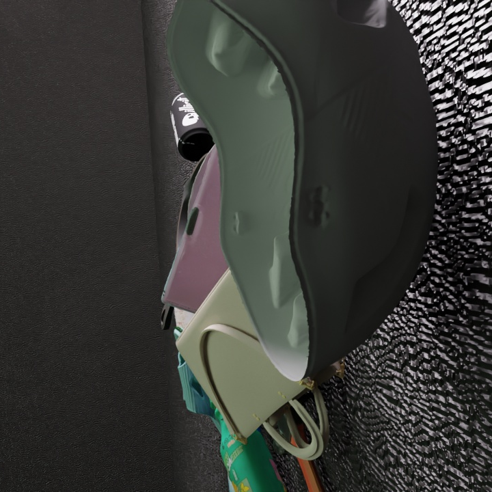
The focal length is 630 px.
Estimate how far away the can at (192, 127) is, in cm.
124.7
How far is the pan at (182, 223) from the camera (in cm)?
112.7
